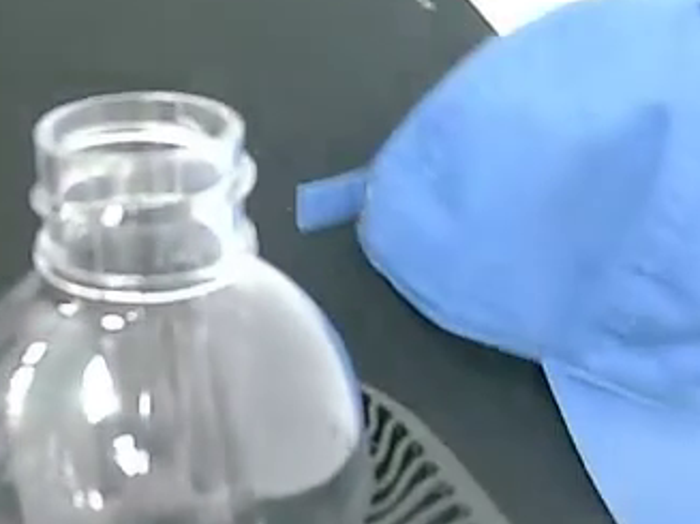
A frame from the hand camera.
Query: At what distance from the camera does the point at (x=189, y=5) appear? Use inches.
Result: 15.7 inches
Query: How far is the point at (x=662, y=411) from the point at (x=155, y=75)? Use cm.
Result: 21.9 centimeters
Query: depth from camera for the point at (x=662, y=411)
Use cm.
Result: 35.1 centimeters
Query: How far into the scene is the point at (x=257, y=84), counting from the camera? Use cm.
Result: 38.9 centimeters
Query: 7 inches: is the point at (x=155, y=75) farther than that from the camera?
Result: yes
